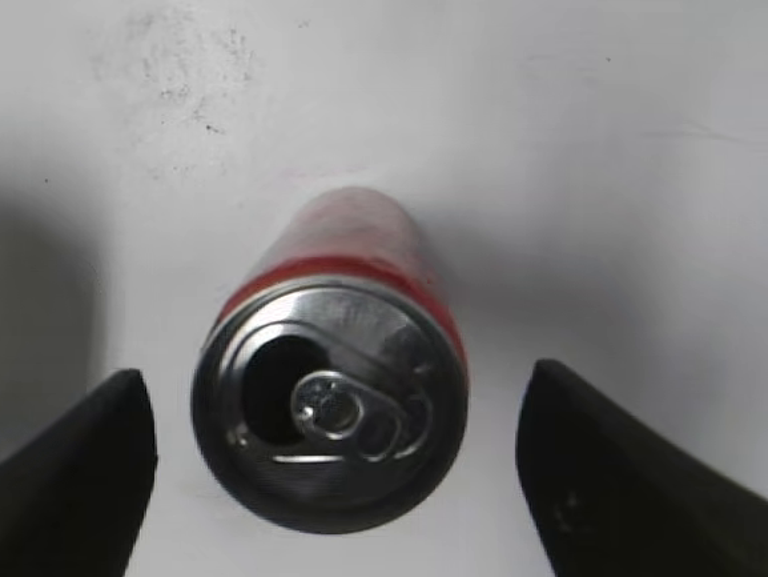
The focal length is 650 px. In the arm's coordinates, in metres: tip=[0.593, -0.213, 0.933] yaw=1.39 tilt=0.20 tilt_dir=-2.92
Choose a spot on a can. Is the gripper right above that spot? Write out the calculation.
Can: at (332, 412)
Spot straight below the gripper: (340, 406)
Offset right in the picture ≈ -0.002 m
Offset up in the picture ≈ -0.001 m
Picture right, in the arm's axes = (cos(yaw), sin(yaw)) = (cos(1.39), sin(1.39)) = (0.180, 0.984)
Picture up, in the arm's axes = (-sin(yaw), cos(yaw)) = (-0.984, 0.180)
Move = offset right × picture right + offset up × picture up = -0.002 × (0.180, 0.984) + (-0.001) × (-0.984, 0.180) = (0.001, -0.002) m
Goal = tip + move = (0.593, -0.213) + (0.001, -0.002) = (0.594, -0.215) m
Distance to move = √(0.001² + (-0.002)²) = 0.002 m
Lined up (within 0.02 m)? 0.002 < 0.02, so yes
